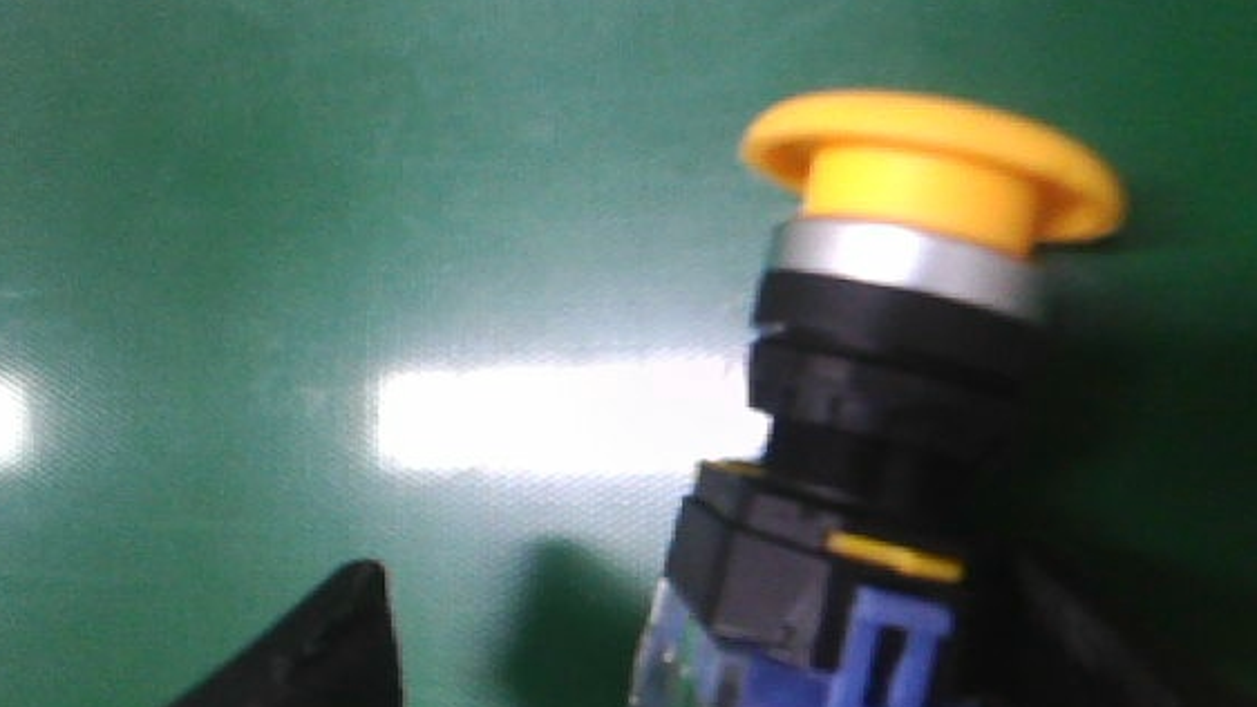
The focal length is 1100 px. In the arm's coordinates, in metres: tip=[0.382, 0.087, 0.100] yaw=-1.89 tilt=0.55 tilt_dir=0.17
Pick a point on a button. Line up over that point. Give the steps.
Button: at (868, 542)
Spot straight below the gripper: (709, 639)
Offset right in the image ≈ 0.021 m
Offset up in the image ≈ 0.011 m
Image right, in the arm's axes = (cos(yaw), sin(yaw)) = (cos(-1.89), sin(-1.89)) = (-0.314, -0.949)
Image up, in the arm's axes = (-sin(yaw), cos(yaw)) = (0.949, -0.314)
Move = offset right * image right + offset up * image up = 0.021 * (-0.314, -0.949) + 0.011 * (0.949, -0.314) = (0.004, -0.023) m
Target = tip + move = (0.382, 0.087) + (0.004, -0.023) = (0.386, 0.064) m
Distance to move = sqrt(0.004^2 + (-0.023)^2) = 0.023 m
Lined up already (within 0.02 m)? 0.023 >= 0.02, so no
